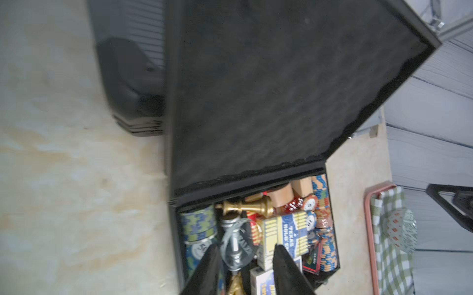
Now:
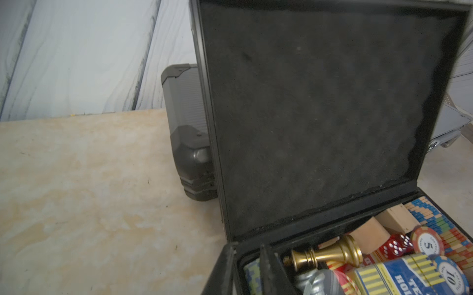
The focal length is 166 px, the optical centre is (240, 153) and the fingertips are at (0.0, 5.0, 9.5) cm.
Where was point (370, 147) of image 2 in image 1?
[313, 132]
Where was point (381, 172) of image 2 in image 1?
[310, 149]
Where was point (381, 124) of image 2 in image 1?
[330, 116]
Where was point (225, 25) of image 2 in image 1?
out of view
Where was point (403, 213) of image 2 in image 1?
[307, 184]
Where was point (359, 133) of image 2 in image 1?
[312, 120]
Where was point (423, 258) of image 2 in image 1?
[302, 214]
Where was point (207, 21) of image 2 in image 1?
out of view
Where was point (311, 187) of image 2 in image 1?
[256, 154]
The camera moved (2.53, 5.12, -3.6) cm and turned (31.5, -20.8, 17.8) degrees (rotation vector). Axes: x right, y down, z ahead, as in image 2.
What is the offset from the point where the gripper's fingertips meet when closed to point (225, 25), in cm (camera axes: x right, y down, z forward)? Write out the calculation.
In image 1: out of view, so can't triangulate
Depth ≈ 11.5 cm
Right of the camera ≈ -1.1 cm
Down from the camera ≈ -8.3 cm
Offset = (right, down, depth) − fingertips = (-1.1, -8.3, 11.5) − (0.0, 5.0, 9.5) = (-1.1, -13.3, 2.0) cm
Between the fingers? no
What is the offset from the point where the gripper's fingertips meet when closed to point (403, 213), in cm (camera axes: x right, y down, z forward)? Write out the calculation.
In image 1: (307, 184)
Lens distortion: small
Corrected for the turn = (307, 184) rotated by (-31.5, 20.8, -17.8) degrees = (468, 279)
Shift in y = 279 − 213 = 66 px
Pixels from centre = 279 − 153 = 126 px
Depth = (focal length × move down − pixels from centre × move ahead) ÷ shift = (166 × 5.12 − 126 × (-3.6)) ÷ 66 = (849.92 − (-453.6)) ÷ 66 = 1303.52 ÷ 66 = 19.8 cm
Right of the camera ≈ 19.5 cm
Down from the camera ≈ 6.7 cm
Offset = (right, down, depth) − fingertips = (19.5, 6.7, 19.8) − (0.0, 5.0, 9.5) = (19.5, 1.7, 10.3) cm
Between the fingers? no
